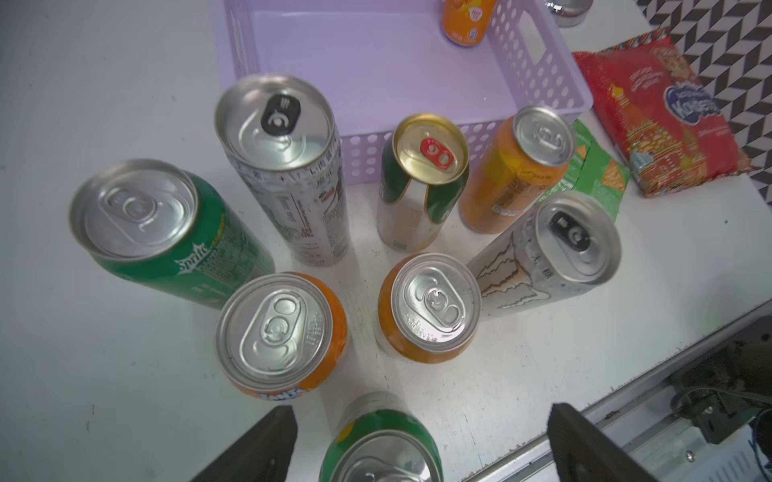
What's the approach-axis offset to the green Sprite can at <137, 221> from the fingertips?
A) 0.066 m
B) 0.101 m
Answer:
A) 0.066 m
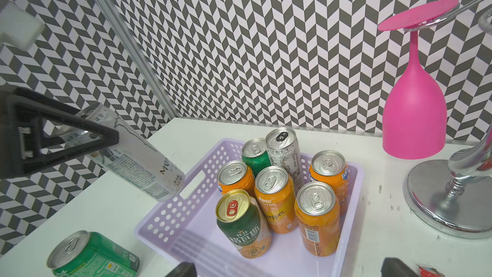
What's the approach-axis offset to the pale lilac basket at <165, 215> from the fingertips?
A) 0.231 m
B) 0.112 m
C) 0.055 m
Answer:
A) 0.231 m
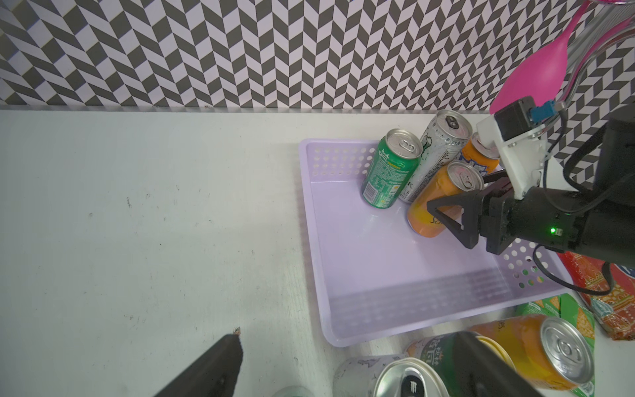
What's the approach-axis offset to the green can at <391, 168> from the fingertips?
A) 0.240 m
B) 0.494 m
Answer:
A) 0.240 m
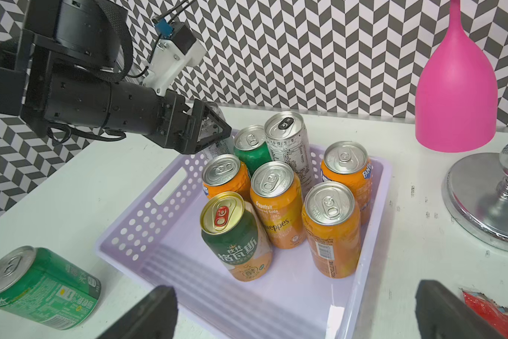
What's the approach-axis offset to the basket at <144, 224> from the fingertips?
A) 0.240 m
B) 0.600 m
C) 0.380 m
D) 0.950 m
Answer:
A) 0.240 m
